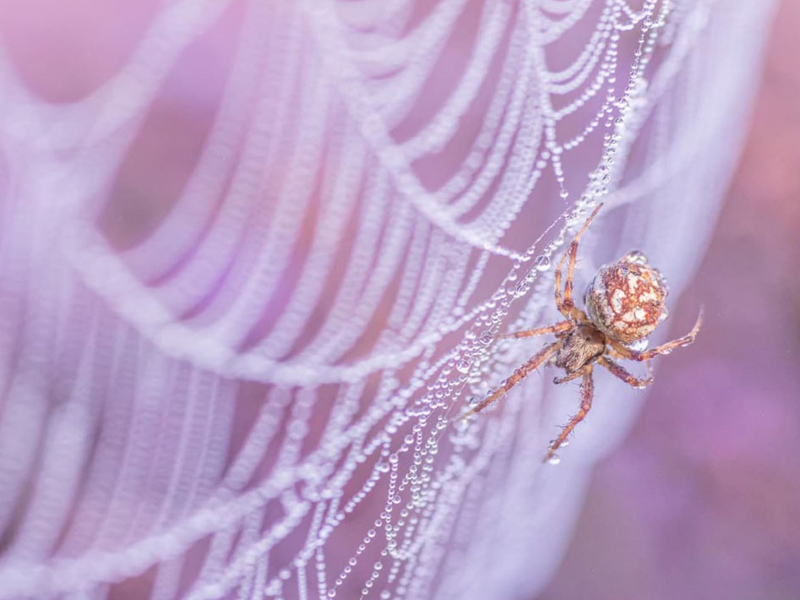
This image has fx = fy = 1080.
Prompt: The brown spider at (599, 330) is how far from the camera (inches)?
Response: Approx. 2.3 inches.

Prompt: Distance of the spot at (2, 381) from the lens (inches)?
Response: Approx. 1.9 inches.

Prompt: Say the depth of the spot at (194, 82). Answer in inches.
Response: Approx. 1.9 inches.

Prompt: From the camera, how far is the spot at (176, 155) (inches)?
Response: Approx. 1.9 inches.

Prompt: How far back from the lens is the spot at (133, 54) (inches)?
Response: Approx. 1.7 inches.

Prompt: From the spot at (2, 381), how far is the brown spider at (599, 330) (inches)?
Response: Approx. 1.2 inches.

